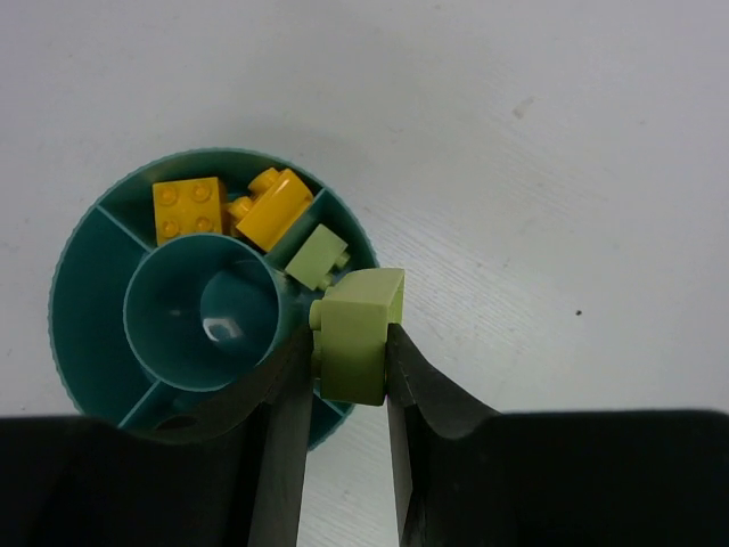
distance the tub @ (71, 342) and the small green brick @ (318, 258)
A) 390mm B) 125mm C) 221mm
B)
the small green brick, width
20mm.
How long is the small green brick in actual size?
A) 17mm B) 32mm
B)
